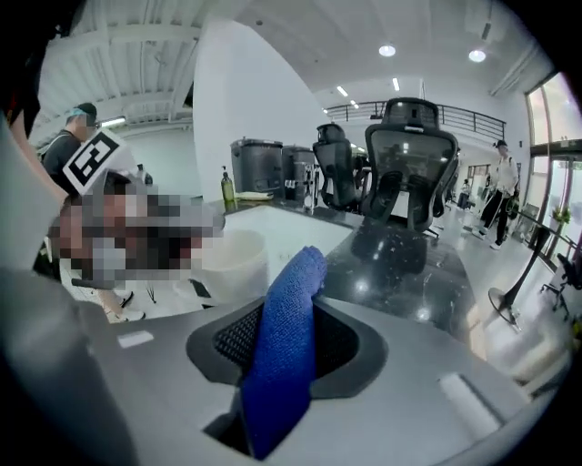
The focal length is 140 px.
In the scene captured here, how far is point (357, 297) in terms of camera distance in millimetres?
162

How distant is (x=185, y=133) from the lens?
9.491 ft

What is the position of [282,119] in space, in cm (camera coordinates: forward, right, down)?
(185.4, -12.9, -178.5)

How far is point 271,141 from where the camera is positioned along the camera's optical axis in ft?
4.24

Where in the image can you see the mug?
[225, 262]

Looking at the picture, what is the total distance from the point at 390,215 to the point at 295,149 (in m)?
1.56

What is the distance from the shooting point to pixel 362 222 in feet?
1.31

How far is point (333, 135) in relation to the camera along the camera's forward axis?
1.00 meters

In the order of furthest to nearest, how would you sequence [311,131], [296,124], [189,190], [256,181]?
[189,190] > [311,131] > [296,124] > [256,181]

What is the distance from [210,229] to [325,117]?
161.72 inches

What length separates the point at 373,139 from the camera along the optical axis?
0.61 m

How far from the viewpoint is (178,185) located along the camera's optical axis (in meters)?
3.15

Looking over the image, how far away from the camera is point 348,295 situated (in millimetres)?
166

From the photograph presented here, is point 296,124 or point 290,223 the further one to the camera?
point 296,124

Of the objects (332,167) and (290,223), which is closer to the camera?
(290,223)

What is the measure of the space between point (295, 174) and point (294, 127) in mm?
1019

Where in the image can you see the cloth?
(289, 319)

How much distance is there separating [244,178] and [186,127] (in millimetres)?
3696

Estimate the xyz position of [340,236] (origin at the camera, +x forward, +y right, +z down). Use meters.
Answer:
(0.356, 0.135, 0.015)
